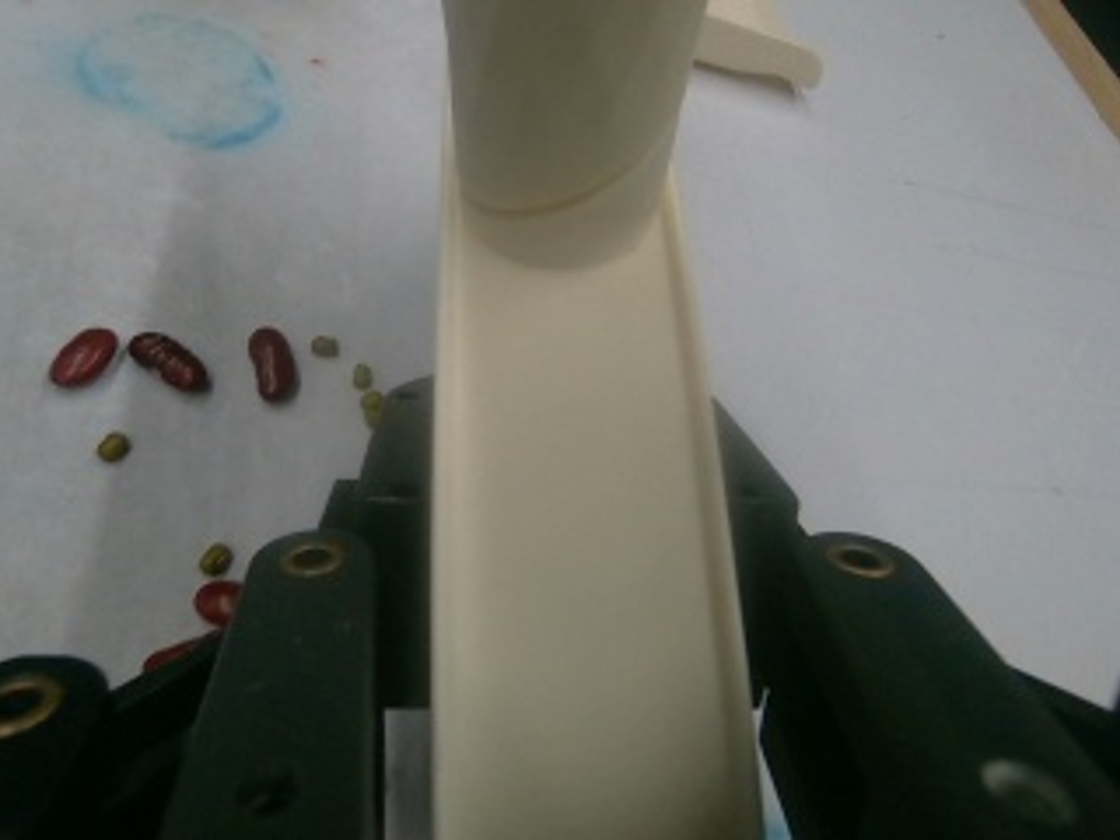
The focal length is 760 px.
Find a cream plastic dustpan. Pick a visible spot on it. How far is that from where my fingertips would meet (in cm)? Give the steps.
Where the fingertips would meet: pixel (541, 464), depth ~ 11.2 cm
Cream plastic dustpan: pixel (593, 743), depth ~ 6.6 cm
Forward = object depth - fingertip depth = 6.6 - 11.2 = -4.6 cm
Right of the fingertips ~ 0.1 cm
Down from the fingertips ~ 2.1 cm
Straight-line distance = sqrt(forward**2 + right**2 + down**2) = sqrt((-4.6)**2 + 0.1**2 + 2.1**2) = 5.1 cm
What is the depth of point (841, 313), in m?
0.219
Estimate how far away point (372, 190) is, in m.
0.186
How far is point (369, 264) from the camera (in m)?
0.174
